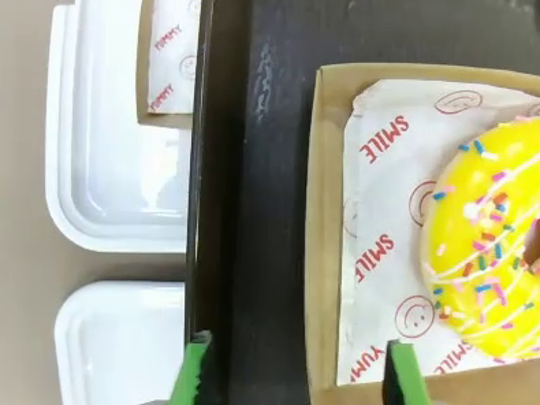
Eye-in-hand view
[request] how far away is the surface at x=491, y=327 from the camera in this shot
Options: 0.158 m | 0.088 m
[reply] 0.158 m
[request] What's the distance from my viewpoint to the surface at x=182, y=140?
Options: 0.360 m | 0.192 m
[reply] 0.360 m
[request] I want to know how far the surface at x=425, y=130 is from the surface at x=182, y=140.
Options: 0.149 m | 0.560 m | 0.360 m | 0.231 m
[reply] 0.231 m
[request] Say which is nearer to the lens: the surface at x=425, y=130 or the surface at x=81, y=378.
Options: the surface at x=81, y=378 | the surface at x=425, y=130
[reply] the surface at x=425, y=130
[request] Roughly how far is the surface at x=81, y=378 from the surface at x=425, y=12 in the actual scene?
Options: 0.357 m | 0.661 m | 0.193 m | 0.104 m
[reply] 0.357 m
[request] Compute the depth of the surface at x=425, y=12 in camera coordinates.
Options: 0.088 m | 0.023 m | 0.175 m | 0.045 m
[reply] 0.175 m
